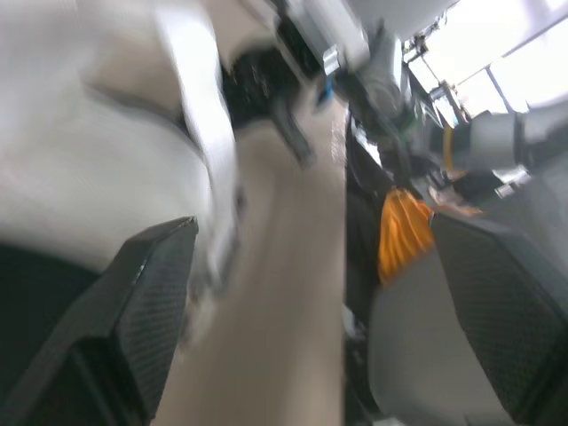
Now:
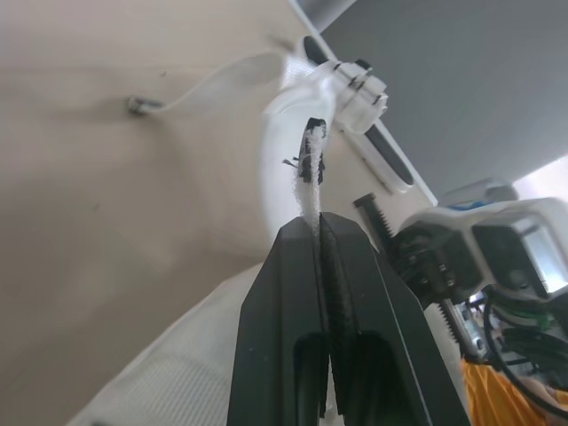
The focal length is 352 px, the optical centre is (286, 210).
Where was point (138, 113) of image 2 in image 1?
out of view
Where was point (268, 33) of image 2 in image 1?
out of view
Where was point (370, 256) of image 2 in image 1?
on the gripper
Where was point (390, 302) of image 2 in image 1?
on the gripper
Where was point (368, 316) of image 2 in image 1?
on the gripper
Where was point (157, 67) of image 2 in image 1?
out of view
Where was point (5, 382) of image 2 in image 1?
out of view
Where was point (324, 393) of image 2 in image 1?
on the gripper
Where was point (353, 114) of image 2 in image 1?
out of view
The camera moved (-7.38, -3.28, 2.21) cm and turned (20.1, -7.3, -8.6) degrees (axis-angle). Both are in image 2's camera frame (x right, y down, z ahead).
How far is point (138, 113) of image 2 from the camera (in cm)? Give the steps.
In image 1: out of view, so can't triangulate
Estimated depth ~ 18.3 cm
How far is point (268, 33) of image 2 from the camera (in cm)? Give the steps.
In image 1: out of view, so can't triangulate
Estimated depth ~ 45.3 cm
